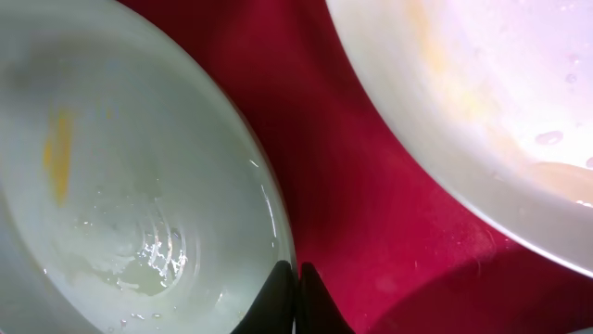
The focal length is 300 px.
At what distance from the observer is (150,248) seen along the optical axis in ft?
0.415

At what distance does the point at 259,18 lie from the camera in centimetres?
9.7

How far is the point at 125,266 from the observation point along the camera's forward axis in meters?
0.134

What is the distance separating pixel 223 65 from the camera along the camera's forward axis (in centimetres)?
10.5

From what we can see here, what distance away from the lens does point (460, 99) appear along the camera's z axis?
0.077 meters

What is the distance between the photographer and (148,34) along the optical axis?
10.6 cm

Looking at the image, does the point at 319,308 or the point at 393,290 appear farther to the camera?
the point at 393,290

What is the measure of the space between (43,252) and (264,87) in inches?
5.63

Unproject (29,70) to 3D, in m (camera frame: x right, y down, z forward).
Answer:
(-0.108, -0.039, 0.122)

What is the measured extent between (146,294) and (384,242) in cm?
10.5

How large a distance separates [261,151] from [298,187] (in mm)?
18

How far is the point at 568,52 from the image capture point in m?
0.069

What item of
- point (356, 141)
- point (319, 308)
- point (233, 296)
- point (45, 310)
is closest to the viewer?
point (319, 308)

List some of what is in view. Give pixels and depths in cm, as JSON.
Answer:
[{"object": "white plate", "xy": [482, 111], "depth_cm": 7.7}]

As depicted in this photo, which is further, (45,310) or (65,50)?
(45,310)

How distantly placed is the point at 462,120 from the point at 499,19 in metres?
0.024

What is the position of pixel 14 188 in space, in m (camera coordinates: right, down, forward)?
(-0.135, 0.011, 0.144)

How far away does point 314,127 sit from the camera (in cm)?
9.9
